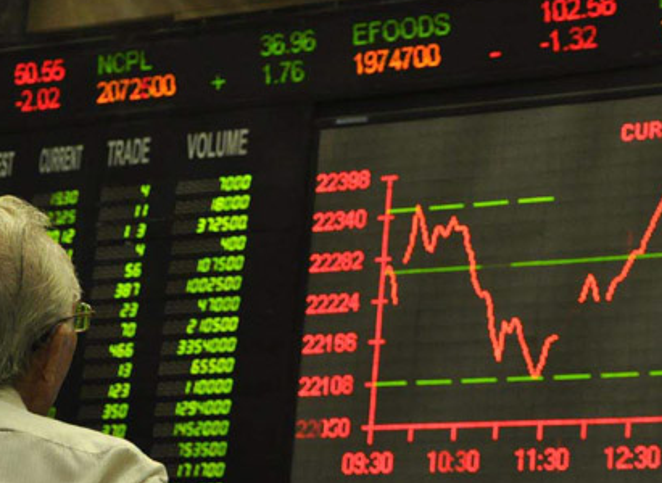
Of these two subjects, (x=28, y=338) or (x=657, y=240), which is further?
(x=657, y=240)

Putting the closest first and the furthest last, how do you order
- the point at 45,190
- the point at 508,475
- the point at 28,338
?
the point at 28,338
the point at 508,475
the point at 45,190

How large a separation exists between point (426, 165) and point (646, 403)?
2.45ft

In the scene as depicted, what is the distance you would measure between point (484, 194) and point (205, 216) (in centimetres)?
66

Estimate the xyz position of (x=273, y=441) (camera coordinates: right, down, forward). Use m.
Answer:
(-0.12, 0.41, 4.58)

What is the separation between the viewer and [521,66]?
465 cm

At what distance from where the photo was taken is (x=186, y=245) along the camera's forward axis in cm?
486

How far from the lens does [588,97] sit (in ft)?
14.9

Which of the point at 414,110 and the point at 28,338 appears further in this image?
the point at 414,110

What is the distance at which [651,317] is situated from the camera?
4291 mm

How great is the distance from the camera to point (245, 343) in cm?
469

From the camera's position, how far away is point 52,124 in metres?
5.14

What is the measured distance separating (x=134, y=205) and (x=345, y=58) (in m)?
0.58

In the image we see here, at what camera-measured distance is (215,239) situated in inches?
190

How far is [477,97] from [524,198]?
272mm

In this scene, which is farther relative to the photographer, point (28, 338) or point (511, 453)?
point (511, 453)

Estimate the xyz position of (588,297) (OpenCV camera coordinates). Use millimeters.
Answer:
(507, 109, 4370)

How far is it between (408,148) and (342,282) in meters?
0.32

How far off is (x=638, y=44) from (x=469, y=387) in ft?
2.58

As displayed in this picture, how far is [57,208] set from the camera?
5.06m

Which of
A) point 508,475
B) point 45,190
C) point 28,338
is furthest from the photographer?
point 45,190

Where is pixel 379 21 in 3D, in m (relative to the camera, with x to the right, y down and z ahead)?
(0.11, -0.48, 4.85)

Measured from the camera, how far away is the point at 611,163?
446 cm
